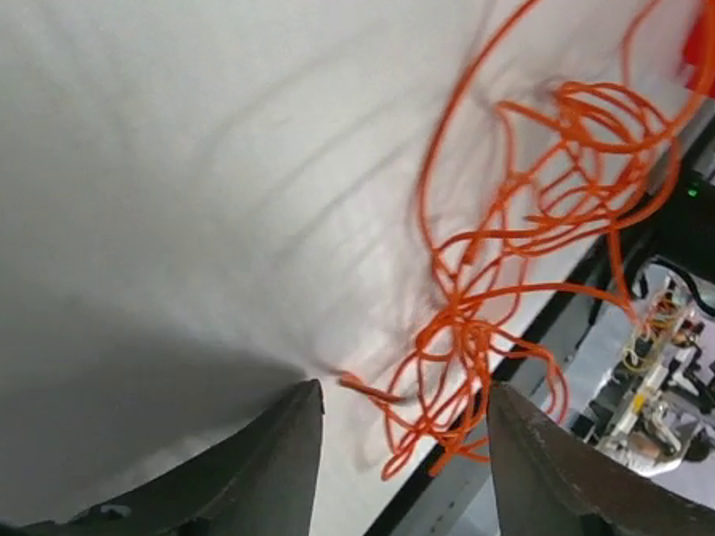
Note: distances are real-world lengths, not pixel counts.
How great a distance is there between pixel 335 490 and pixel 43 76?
166 mm

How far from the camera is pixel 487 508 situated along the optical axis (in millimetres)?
507

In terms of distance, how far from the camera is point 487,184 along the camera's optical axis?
0.17 m

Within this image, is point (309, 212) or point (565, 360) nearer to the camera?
point (309, 212)

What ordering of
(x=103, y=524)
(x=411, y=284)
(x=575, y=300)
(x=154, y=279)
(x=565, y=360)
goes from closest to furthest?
(x=103, y=524) < (x=154, y=279) < (x=411, y=284) < (x=575, y=300) < (x=565, y=360)

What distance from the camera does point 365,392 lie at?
0.18 metres

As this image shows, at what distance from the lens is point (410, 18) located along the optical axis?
0.360 feet

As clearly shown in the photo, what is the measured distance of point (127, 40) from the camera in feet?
0.24

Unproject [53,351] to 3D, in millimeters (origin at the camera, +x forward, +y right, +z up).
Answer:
(84, -39, -11)

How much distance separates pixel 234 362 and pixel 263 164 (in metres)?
0.04

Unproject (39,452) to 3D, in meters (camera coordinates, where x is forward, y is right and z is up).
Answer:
(0.091, -0.045, -0.026)

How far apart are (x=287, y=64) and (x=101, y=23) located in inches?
1.14

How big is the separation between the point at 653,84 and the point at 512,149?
134mm

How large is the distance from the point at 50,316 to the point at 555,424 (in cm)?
8.1

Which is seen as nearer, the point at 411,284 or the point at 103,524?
the point at 103,524

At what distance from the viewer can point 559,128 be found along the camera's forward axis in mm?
179

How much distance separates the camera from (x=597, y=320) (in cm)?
47.0

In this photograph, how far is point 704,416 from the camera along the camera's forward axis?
370.2 centimetres

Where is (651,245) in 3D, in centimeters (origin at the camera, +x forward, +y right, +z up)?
(43.4, 21.0, 1.6)

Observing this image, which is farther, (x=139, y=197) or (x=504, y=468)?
(x=504, y=468)

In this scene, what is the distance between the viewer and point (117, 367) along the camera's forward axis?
3.75 inches

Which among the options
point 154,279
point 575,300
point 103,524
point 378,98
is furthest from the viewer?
point 575,300
